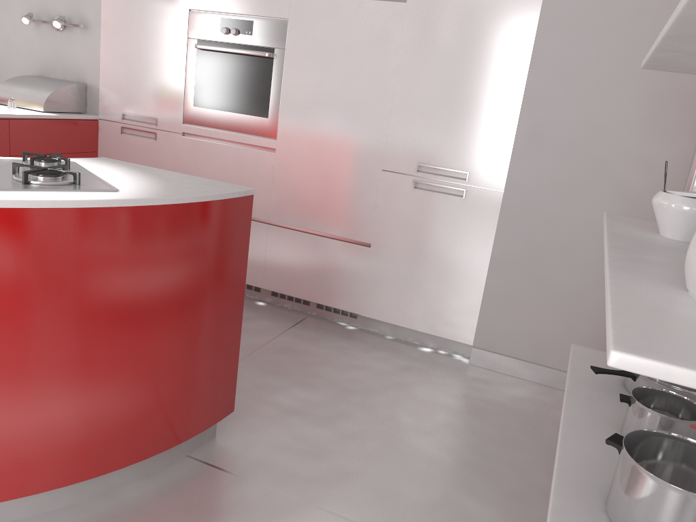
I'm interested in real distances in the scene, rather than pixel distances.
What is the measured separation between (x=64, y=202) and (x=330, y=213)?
71.5 inches

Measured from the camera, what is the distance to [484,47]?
2.68 m

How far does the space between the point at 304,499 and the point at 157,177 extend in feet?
3.55

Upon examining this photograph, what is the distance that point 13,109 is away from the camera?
10.5 ft

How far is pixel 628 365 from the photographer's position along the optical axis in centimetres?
80

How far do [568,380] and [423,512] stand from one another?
2.04 feet

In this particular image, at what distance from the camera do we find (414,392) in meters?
2.62

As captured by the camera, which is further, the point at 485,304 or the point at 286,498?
the point at 485,304

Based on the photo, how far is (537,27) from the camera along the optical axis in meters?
2.58

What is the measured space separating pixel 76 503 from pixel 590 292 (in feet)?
7.17

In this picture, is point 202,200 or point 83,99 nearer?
point 202,200

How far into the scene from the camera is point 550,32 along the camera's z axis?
257 cm

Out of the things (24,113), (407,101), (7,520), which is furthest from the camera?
(24,113)

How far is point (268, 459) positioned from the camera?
6.60 feet

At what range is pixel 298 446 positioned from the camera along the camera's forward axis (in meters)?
2.11

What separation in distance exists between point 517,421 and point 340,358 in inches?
33.2

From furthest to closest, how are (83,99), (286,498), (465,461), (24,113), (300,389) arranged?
(83,99) > (24,113) > (300,389) > (465,461) > (286,498)

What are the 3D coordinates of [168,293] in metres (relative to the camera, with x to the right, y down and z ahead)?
(-0.50, 0.09, 1.68)

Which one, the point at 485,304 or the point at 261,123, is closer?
the point at 485,304

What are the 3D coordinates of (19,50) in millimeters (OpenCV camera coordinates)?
(-2020, -1293, 3705)

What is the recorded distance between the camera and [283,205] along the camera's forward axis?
10.6ft

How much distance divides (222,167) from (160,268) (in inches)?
70.1

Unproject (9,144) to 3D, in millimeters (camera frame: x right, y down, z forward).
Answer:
(-1725, -595, 3075)
